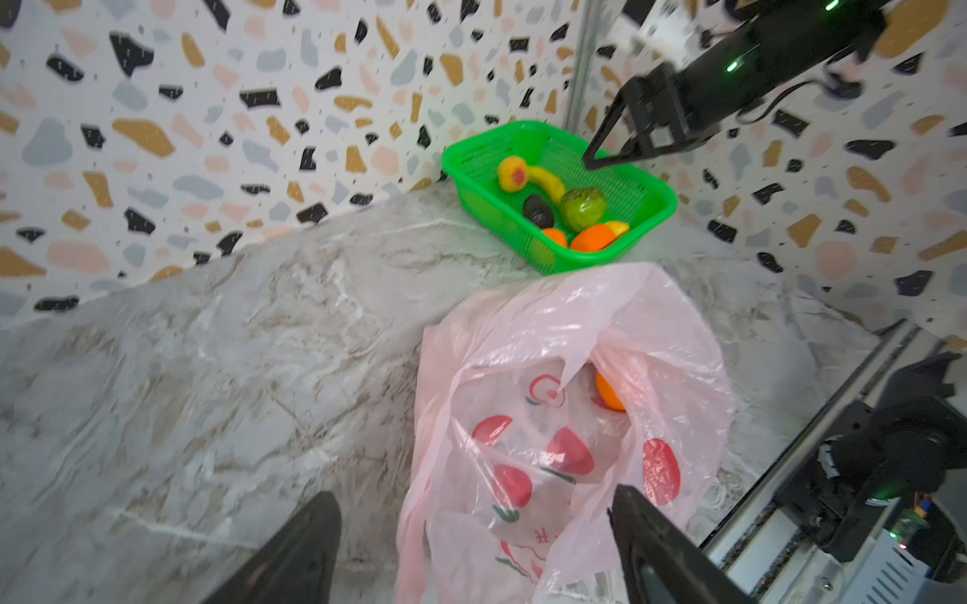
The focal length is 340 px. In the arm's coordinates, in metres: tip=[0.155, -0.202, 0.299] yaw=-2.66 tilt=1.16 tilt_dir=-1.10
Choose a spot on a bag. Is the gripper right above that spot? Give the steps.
Bag: at (525, 454)
Spot straight below the gripper: (468, 591)
Gap right in the picture ≈ 0.064 m
Gap up in the picture ≈ 0.116 m
Picture right, in the arm's axes = (cos(yaw), sin(yaw)) = (cos(-2.66), sin(-2.66)) = (-0.886, -0.463)
Picture up, in the arm's axes = (-sin(yaw), cos(yaw)) = (0.463, -0.886)
Move = gap right * picture right + gap up * picture up = 0.064 * (-0.886, -0.463) + 0.116 * (0.463, -0.886) = (-0.003, -0.132) m
New position = tip + move = (0.155, -0.202) + (-0.003, -0.132) = (0.152, -0.334) m
Length of the move = sqrt((-0.003)^2 + (-0.132)^2) = 0.132 m
Lined up (within 0.02 m)? 0.132 >= 0.02, so no
